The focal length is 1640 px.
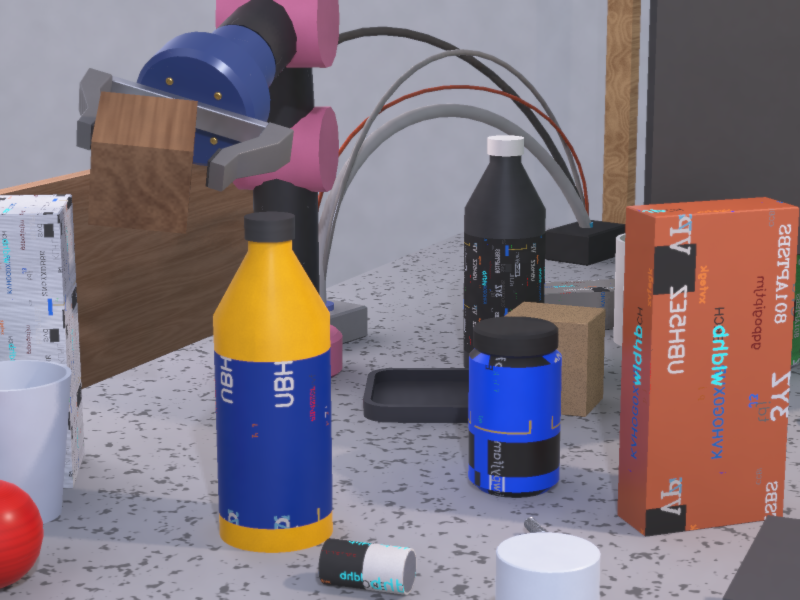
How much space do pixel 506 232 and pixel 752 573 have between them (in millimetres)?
547

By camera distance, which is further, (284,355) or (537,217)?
(537,217)

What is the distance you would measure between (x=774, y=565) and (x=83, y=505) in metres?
0.456

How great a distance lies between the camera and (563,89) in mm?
5027

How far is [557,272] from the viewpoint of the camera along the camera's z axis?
173.8 cm

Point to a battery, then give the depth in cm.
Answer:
(367, 566), 91.1 cm

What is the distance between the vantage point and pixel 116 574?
0.948 m

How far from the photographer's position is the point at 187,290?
195.2 cm

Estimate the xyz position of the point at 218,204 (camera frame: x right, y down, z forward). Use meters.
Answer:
(-0.221, -0.116, 1.994)

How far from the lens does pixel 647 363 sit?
97.9cm

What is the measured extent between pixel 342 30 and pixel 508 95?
3049mm

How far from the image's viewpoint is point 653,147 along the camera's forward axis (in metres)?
1.019

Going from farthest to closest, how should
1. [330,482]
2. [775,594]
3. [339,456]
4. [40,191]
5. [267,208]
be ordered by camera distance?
1. [40,191]
2. [267,208]
3. [339,456]
4. [330,482]
5. [775,594]

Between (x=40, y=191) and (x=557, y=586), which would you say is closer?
(x=557, y=586)

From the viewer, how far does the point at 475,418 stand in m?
1.067

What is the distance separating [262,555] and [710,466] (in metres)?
0.278

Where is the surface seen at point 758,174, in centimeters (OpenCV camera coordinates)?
(23.2, -8.1, 105.8)

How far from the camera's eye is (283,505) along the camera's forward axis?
3.190 feet

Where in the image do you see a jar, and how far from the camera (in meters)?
(514, 406), 1.049 meters
